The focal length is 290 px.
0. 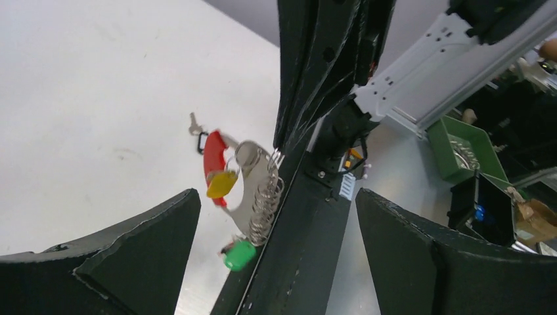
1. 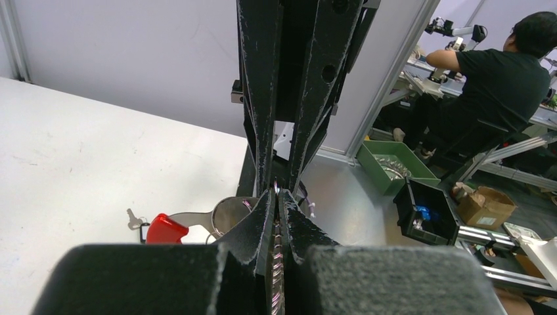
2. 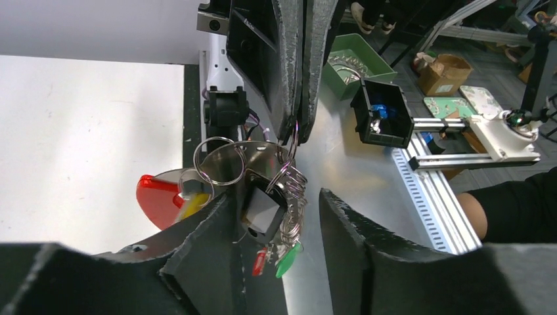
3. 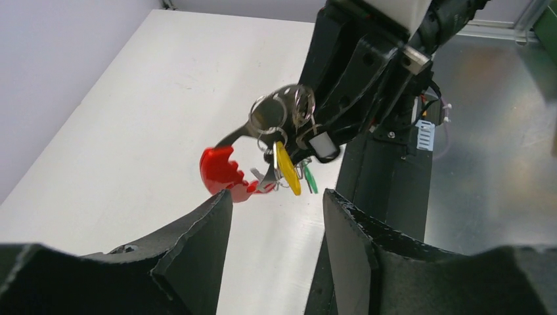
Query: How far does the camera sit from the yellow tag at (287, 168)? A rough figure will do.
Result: 214 millimetres
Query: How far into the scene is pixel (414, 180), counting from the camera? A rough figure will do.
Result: 534 millimetres
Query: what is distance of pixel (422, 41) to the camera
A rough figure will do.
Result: 214 millimetres
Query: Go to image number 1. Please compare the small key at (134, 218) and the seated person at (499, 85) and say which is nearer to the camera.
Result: The small key
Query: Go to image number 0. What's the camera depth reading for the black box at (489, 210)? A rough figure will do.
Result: 735 millimetres
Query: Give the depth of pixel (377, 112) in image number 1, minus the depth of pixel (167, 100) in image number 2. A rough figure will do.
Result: 197 millimetres
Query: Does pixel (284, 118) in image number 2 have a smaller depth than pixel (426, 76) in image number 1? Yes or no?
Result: Yes
